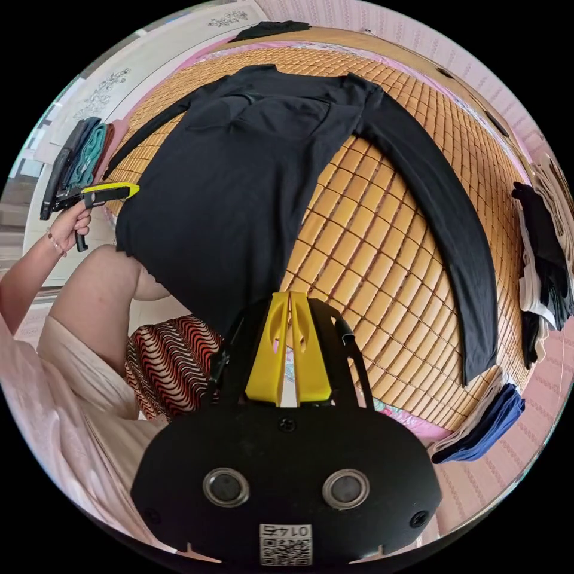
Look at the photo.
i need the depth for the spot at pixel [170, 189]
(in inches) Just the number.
8.7

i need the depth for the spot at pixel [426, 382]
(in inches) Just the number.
7.1

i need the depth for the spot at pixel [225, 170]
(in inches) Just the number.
8.0

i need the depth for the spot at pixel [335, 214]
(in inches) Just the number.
7.6

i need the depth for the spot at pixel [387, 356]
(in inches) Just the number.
7.5

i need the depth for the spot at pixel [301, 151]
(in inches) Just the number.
7.2

